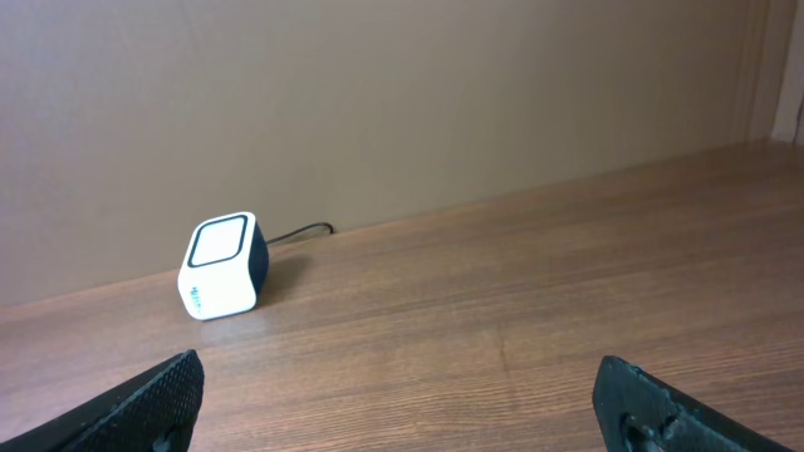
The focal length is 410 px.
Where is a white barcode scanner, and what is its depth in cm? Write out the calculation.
Pixel: (224, 265)
Edge pixels: (179, 277), (268, 255)
Size in the image = sqrt((268 - 179)^2 + (277 - 255)^2) = 92 px
Physical size ≈ 11.1 cm
Depth = focal length * physical size / size in the image = 410 * 11.1 / 92 = 49.5 cm
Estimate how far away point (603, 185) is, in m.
0.586
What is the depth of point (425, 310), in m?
0.418
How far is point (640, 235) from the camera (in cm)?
45.2
